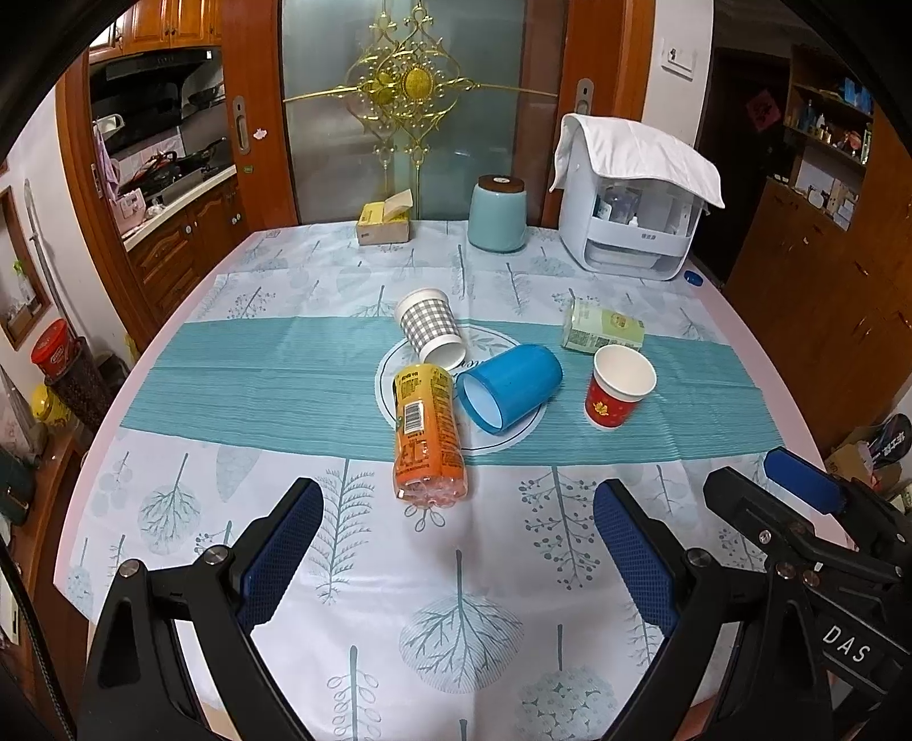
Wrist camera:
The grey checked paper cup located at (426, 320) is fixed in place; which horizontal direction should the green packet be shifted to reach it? left
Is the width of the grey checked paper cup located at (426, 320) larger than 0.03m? Yes
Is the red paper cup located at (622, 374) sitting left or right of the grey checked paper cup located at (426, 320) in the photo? right
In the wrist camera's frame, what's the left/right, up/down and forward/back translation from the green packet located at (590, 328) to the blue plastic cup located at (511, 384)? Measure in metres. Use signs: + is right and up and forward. -0.114, -0.071, -0.073
